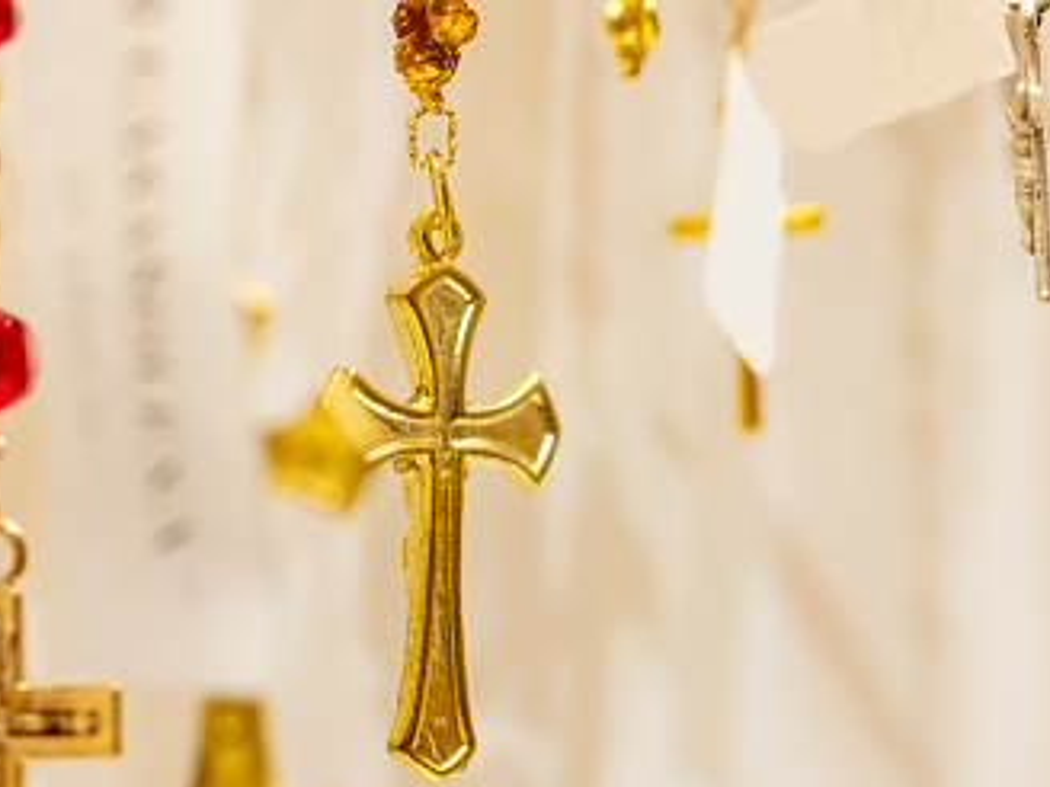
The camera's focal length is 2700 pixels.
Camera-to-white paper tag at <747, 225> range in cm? 20.0
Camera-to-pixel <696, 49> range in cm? 24.8
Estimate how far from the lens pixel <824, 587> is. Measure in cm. 25.0
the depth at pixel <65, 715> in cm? 20.0
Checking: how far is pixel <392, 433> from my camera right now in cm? 18.9
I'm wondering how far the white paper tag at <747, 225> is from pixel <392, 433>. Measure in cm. 3.2
